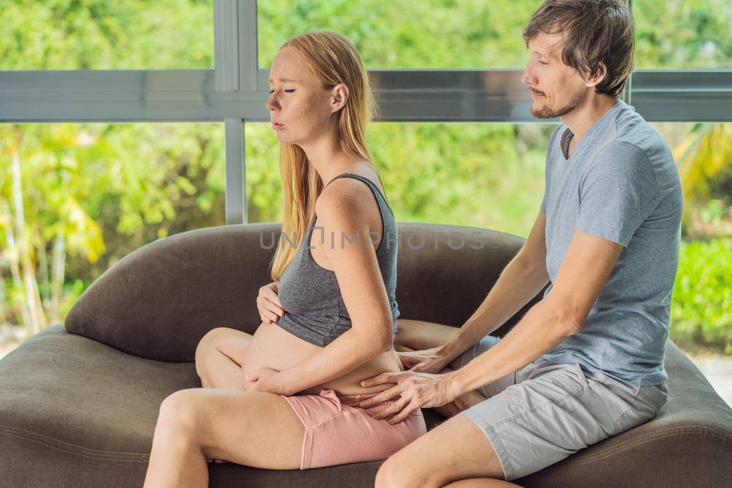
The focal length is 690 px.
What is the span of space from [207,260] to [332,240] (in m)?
0.95

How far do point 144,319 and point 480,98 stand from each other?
1.43 meters

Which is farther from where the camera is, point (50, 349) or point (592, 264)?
point (50, 349)

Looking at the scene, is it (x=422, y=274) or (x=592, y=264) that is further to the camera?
(x=422, y=274)

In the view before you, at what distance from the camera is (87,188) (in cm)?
368

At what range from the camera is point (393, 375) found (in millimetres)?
1559

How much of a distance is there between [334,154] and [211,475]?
2.50 feet

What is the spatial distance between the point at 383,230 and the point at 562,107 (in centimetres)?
49

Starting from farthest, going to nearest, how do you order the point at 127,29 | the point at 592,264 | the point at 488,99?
the point at 127,29 → the point at 488,99 → the point at 592,264

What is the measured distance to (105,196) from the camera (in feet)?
12.0

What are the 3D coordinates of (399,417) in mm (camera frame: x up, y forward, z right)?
(-377, 1499, 72)

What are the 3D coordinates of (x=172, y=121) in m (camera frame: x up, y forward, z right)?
(0.47, 2.62, -0.74)

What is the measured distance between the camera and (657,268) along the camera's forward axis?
1452 mm

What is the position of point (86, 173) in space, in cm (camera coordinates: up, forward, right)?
(37, 366, -149)

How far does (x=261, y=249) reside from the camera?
2.27 metres

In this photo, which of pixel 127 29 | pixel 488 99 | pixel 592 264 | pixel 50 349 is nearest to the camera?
pixel 592 264

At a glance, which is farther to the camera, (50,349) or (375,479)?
(50,349)

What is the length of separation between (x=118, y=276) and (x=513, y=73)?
1.58 meters

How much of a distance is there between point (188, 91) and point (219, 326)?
0.94m

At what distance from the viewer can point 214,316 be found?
2251 millimetres

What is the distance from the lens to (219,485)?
4.83ft

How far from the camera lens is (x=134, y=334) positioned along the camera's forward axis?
2.20 m

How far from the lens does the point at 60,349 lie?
6.64ft
